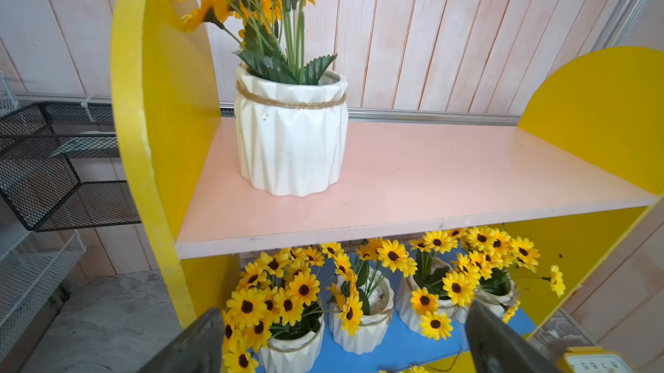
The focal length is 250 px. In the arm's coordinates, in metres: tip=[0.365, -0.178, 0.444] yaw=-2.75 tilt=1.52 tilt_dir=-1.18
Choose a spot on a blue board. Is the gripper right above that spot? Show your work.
Blue board: pixel (399, 354)
Where the gripper would land: (338, 351)
Error right in the picture ≈ 0.112 m
Error up in the picture ≈ 0.130 m
Picture right, in the arm's axes = (cos(yaw), sin(yaw)) = (cos(-2.75), sin(-2.75)) = (-0.924, -0.382)
Picture up, in the arm's axes = (-sin(yaw), cos(yaw)) = (0.382, -0.924)
Move = error right × picture right + error up × picture up = 0.112 × (-0.924, -0.382) + 0.130 × (0.382, -0.924) = (-0.054, -0.163) m
Goal = tip + move = (0.365, -0.178) + (-0.054, -0.163) = (0.311, -0.341) m
Length of the move = √((-0.054)² + (-0.163)²) = 0.172 m
Lined up (within 0.02 m)? 0.172 ≥ 0.02, so no
